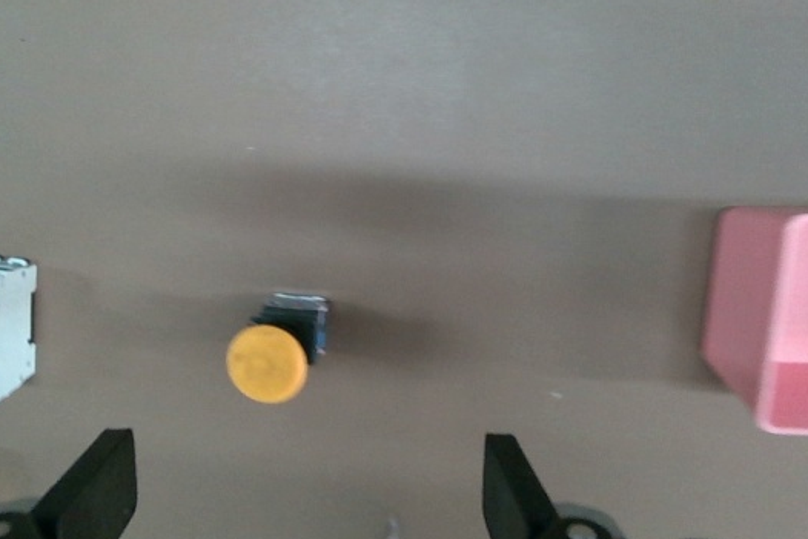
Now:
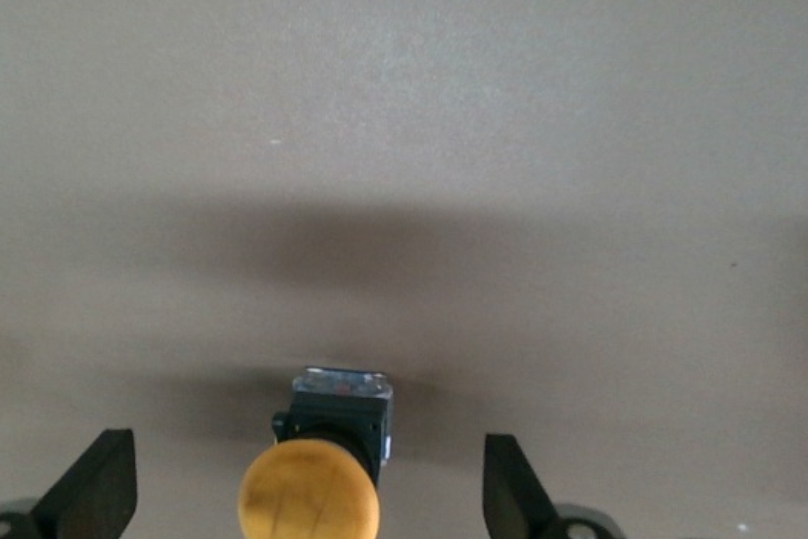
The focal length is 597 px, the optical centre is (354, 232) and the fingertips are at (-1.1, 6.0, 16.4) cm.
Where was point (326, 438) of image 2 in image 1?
[278, 327]
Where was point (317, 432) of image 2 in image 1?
[274, 325]
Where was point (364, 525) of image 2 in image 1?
[297, 371]
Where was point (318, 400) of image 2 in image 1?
[279, 311]
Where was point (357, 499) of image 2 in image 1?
[292, 357]
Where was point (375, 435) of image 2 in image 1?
[312, 331]
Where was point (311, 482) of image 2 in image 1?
[267, 347]
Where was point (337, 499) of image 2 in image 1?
[282, 358]
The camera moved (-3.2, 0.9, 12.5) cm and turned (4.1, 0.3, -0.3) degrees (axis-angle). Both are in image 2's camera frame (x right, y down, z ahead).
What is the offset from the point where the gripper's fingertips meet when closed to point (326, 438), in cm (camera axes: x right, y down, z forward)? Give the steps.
Match in image 1: (278, 327)
Lens distortion: small
Corrected for the turn = (278, 327) rotated by (-4.1, -0.3, 0.3) degrees = (273, 371)
Disparity in y = 371 - 438 = -67 px
Pixels from centre = 371 - 232 = 139 px
Depth = (focal length × move down - pixels from centre × move ahead) / disparity = (597 × 0.9 - 139 × 12.5) / (-67) = (537.3 - 1737.5) / (-67) = -1200.2 / (-67) = 17.9 cm
Right of the camera = (x - centre x) × depth / focal length = (326 - 354) × 17.9 / 597 = -0.8 cm
Down from the camera = (y - centre y) × depth / focal length = (438 - 232) × 17.9 / 597 = 6.2 cm
From the fingertips = (right, down, depth) - fingertips = (-0.8, 6.2, 17.9) - (-1.1, 6.0, 16.4) = (0.3, 0.2, 1.5) cm
Is that point where the fingertips would close? maybe
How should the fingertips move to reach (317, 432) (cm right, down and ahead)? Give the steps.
Match in image 1: (274, 325)
Lens distortion: small
Corrected for the turn = (274, 325) rotated by (-4.1, -0.3, 0.3) degrees = (269, 369)
Disparity in y = 369 - 432 = -63 px
Pixels from centre = 369 - 232 = 137 px
Depth = (focal length × move down - pixels from centre × move ahead) / disparity = (597 × 0.9 - 137 × 12.5) / (-63) = (537.3 - 1712.5) / (-63) = -1175.2 / (-63) = 18.7 cm
Right of the camera = (x - centre x) × depth / focal length = (317 - 354) × 18.7 / 597 = -1.2 cm
Down from the camera = (y - centre y) × depth / focal length = (432 - 232) × 18.7 / 597 = 6.3 cm
From the fingertips = (right, down, depth) - fingertips = (-1.2, 6.3, 18.7) - (-1.1, 6.0, 16.4) = (-0.1, 0.3, 2.3) cm
Is that point where the fingertips would close? no
